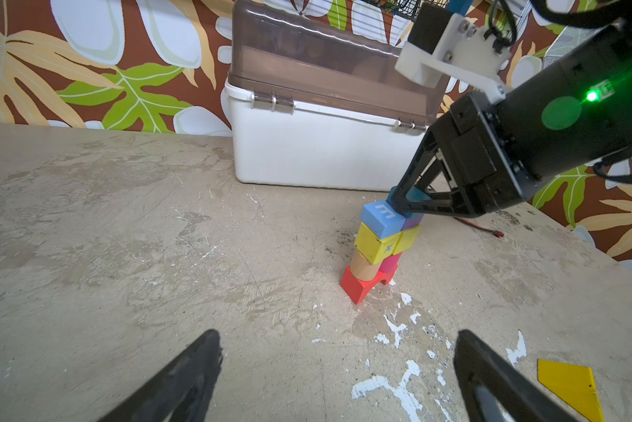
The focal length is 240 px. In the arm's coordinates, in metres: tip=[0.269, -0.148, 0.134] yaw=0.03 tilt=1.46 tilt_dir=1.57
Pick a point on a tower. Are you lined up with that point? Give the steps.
Tower: at (382, 242)
Where the gripper would land if it went straight down: below the image
Gap right in the image ≈ 0.052 m
Gap up in the image ≈ 0.112 m
Image right, in the arm's axes = (cos(yaw), sin(yaw)) = (cos(0.03), sin(0.03)) = (1.000, 0.030)
Image up, in the arm's axes = (-sin(yaw), cos(yaw)) = (-0.030, 1.000)
Move = gap right × image right + gap up × image up = 0.052 × (1.000, 0.030) + 0.112 × (-0.030, 1.000) = (0.049, 0.114) m
Target = tip + move = (0.269, -0.148) + (0.049, 0.114) = (0.318, -0.034) m
Length of the move = √(0.049² + 0.114²) = 0.124 m
Lined up (within 0.02 m)? 0.124 ≥ 0.02, so no
